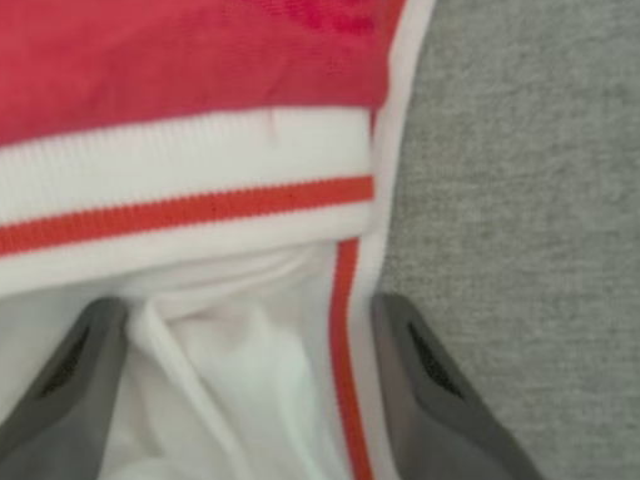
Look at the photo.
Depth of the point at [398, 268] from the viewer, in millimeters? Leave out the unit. 92
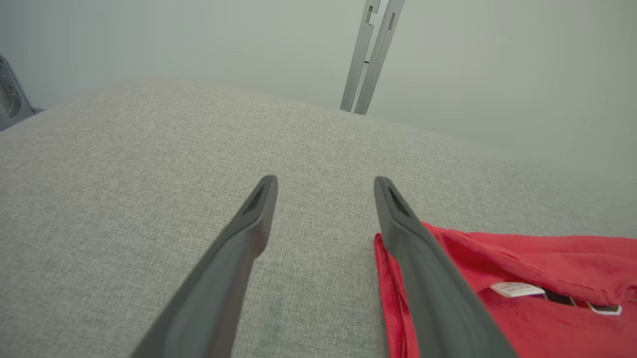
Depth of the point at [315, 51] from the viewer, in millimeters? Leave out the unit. 608
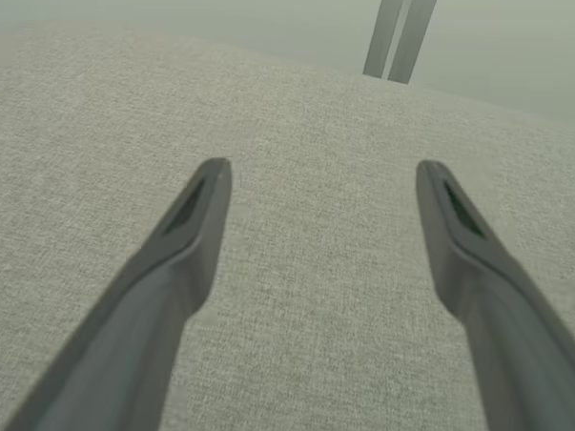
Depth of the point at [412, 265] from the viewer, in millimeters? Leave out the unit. 255
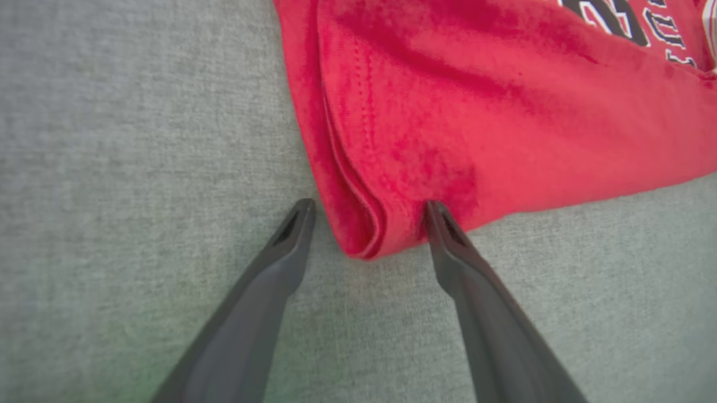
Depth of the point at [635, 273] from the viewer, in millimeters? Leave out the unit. 149
